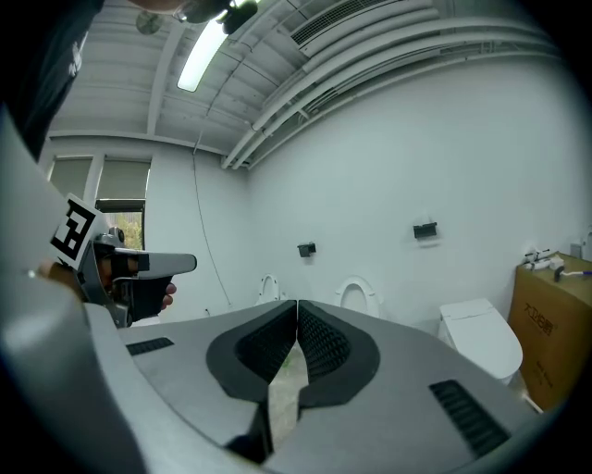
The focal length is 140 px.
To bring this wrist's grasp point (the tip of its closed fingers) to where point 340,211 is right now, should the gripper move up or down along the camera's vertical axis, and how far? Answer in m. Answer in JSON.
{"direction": "up", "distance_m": 0.264}

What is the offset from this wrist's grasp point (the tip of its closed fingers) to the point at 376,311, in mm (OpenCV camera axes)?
(549, 488, 718)

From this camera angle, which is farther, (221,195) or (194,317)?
(221,195)

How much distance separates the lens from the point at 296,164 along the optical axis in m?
1.640

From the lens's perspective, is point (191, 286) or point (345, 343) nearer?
point (345, 343)

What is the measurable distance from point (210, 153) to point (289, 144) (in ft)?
4.448

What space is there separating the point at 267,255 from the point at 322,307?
2.044 meters

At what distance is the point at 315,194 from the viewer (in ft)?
4.877

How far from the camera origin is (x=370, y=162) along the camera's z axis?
109.7 cm

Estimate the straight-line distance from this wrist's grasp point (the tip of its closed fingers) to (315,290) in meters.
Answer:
1.575

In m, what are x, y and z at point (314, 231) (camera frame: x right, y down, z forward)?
(0.180, -0.015, 1.530)

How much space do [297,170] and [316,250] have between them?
3.223 feet

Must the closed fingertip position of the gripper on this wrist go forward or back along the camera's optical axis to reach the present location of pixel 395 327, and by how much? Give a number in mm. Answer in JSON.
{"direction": "back", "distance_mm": 45}

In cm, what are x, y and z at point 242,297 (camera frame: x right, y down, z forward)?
(-83.3, 97.9, 194.7)

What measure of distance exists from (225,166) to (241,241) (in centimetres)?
123.8

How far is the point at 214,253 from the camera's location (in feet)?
5.884

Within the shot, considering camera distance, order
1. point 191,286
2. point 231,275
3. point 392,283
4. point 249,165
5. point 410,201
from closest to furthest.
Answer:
point 410,201 → point 392,283 → point 191,286 → point 231,275 → point 249,165

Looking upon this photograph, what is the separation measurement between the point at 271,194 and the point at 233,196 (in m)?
0.695

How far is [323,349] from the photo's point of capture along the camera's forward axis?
0.245ft

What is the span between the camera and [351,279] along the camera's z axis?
99.6cm

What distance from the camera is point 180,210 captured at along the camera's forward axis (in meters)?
1.549

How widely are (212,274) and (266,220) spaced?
3.580 ft

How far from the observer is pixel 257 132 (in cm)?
153.3

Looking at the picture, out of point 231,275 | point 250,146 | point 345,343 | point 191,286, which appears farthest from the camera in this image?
point 231,275

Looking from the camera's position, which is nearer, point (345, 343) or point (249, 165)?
point (345, 343)

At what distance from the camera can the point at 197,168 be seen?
5.765 feet

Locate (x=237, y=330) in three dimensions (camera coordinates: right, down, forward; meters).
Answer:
(-0.033, 0.053, 0.064)
